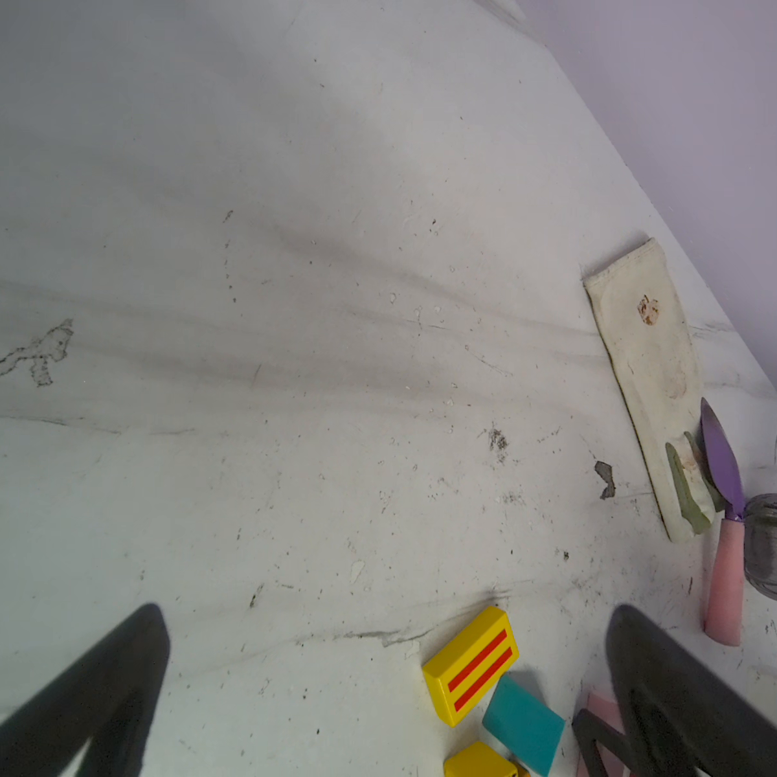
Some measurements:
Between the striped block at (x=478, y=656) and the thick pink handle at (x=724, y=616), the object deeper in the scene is the thick pink handle.
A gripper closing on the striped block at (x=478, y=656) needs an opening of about 3.4 cm.
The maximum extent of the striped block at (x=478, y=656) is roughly 5.9 cm.
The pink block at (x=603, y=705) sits 30.9 cm from the camera.
